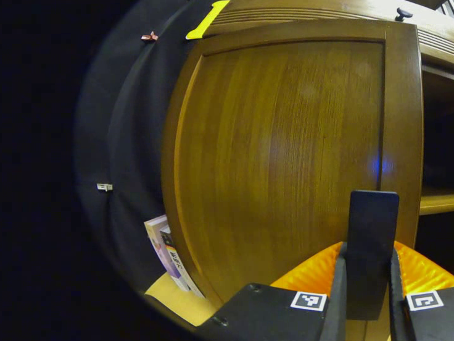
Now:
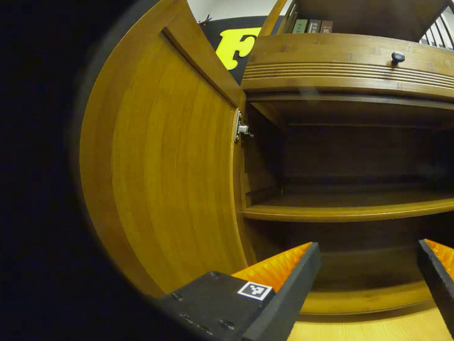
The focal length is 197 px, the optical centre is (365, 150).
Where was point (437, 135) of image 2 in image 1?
[432, 123]
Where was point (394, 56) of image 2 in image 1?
[400, 11]
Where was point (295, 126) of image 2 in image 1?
hidden
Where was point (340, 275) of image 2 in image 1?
hidden
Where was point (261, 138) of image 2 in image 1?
hidden
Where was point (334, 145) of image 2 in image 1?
hidden
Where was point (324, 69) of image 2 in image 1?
[308, 15]
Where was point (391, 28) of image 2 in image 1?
hidden
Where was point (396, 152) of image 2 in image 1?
hidden
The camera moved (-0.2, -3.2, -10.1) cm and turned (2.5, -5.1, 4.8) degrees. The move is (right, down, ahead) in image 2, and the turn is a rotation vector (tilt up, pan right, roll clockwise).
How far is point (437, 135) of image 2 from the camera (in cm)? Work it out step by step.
Same point in image 1: (432, 123)
Lens distortion: too large to triangulate
Depth ≈ 69.7 cm
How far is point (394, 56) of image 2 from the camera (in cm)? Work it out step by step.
Same point in image 1: (400, 11)
Lens distortion: too large to triangulate
Depth ≈ 33.1 cm
